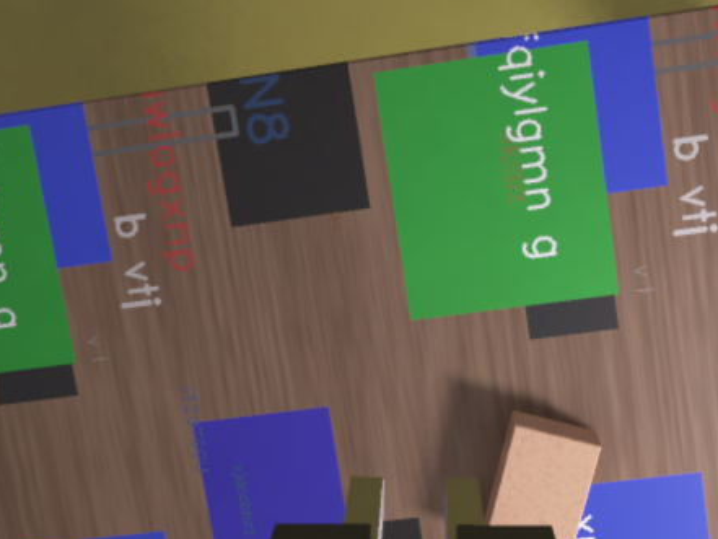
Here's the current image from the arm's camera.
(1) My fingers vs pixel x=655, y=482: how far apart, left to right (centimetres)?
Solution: 15.0cm to the right
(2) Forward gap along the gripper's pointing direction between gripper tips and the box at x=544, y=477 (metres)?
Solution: 0.290m
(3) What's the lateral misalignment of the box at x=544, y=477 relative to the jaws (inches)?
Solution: 3.0in to the right
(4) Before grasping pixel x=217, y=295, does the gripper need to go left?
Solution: Yep
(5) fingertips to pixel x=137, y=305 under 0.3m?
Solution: Nope
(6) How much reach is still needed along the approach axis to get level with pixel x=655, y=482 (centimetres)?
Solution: 30.7cm
